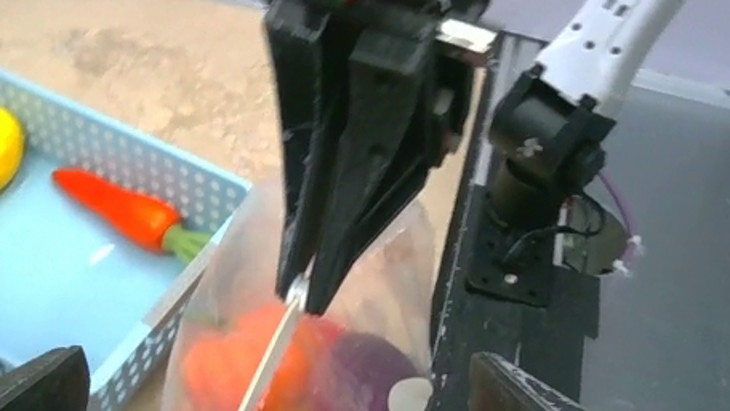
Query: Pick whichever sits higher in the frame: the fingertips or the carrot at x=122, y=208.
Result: the carrot at x=122, y=208
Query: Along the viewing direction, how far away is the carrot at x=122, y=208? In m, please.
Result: about 0.569 metres
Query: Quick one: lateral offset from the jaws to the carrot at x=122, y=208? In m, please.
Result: 0.147 metres left
